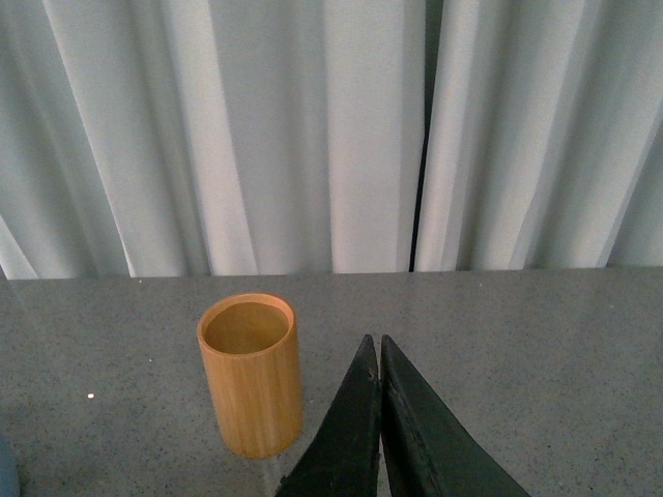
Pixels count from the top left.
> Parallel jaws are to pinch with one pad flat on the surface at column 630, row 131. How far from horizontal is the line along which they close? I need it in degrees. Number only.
3
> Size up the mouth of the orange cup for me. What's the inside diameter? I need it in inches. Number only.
3.0
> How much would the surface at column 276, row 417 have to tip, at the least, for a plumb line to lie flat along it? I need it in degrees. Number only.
1
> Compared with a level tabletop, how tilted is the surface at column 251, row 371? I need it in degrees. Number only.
89
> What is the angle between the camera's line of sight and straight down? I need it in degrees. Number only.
60
